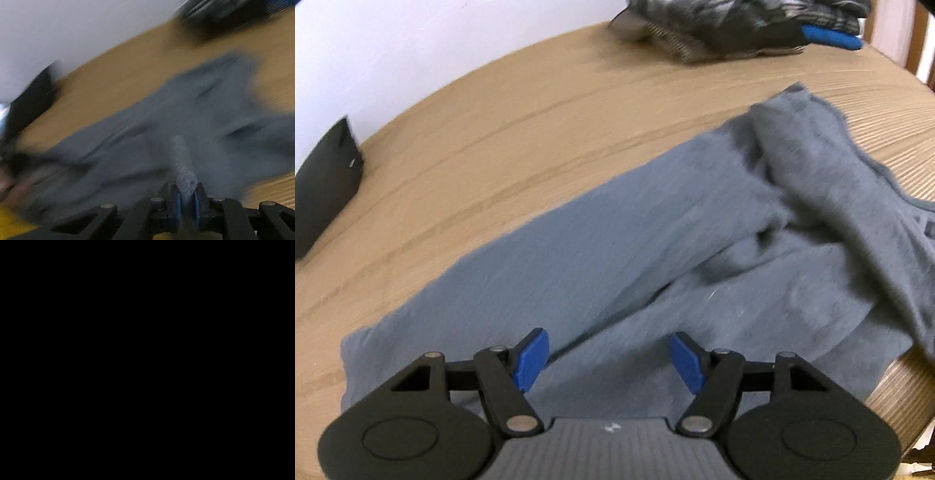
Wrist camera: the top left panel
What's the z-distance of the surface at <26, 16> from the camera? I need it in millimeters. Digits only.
814
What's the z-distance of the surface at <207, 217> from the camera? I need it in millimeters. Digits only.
88
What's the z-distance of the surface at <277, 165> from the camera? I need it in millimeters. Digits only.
254
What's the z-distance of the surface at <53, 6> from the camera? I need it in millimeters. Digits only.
795
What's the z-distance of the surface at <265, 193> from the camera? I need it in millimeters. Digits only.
235
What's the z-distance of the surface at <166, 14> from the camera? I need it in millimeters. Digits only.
805
